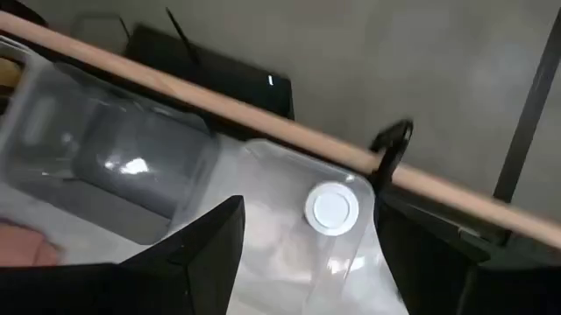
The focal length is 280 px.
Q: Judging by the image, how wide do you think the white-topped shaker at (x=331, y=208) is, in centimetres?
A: About 4.4 centimetres.
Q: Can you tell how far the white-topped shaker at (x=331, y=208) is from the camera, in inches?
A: 9.4 inches from the camera.
